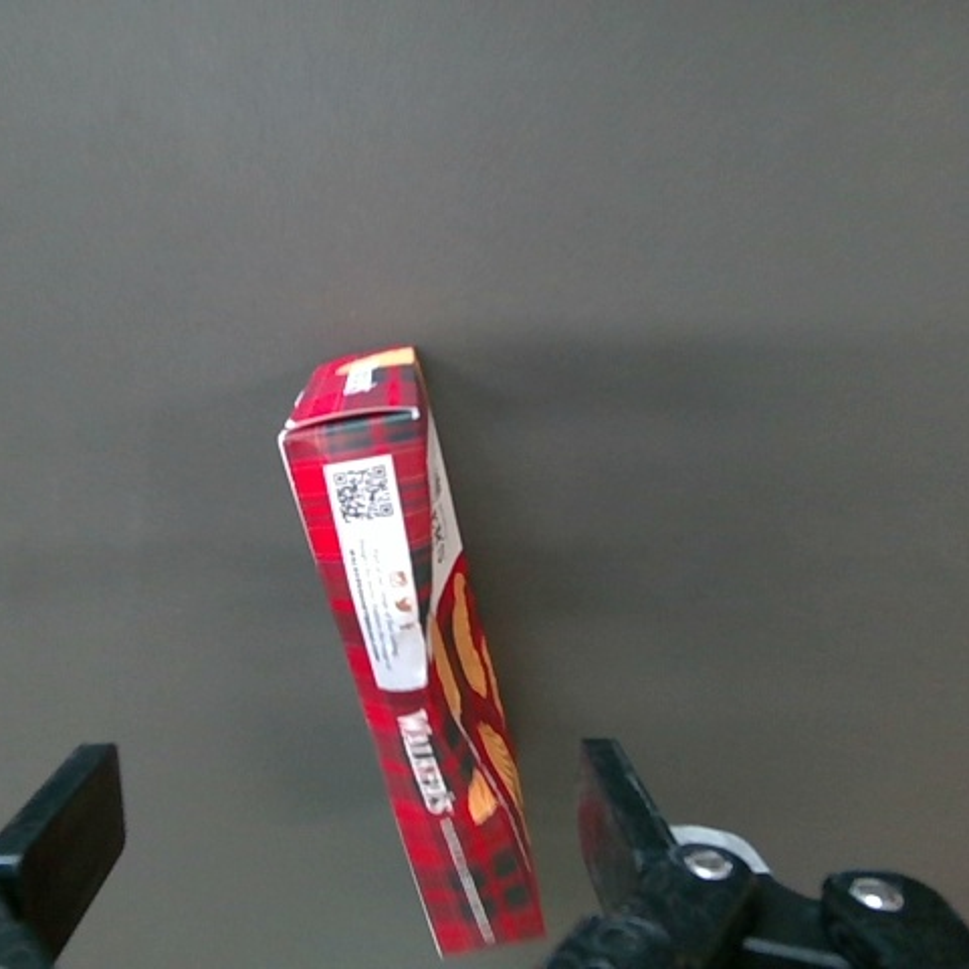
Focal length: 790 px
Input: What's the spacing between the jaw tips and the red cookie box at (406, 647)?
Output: 8.0cm
